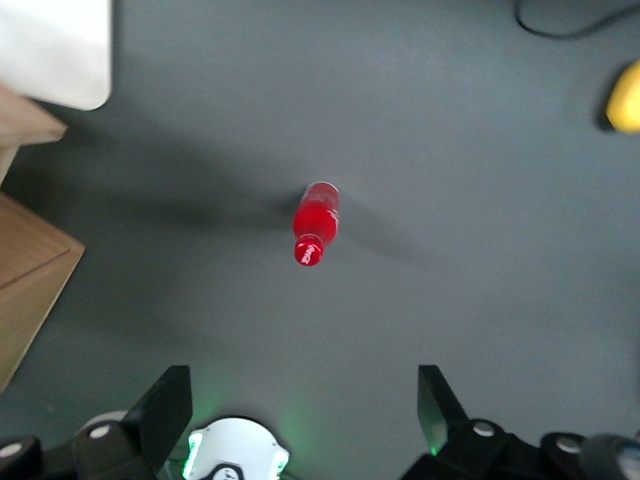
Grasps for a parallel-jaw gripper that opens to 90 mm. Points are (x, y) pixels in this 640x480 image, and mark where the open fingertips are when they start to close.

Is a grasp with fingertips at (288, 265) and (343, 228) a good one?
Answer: Yes

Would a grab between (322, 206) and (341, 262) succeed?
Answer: No

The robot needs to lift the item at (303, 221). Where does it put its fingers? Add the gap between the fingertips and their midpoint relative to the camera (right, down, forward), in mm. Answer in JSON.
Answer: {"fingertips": [[276, 243], [340, 225]], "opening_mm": 70, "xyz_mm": [-17, -6, 399]}

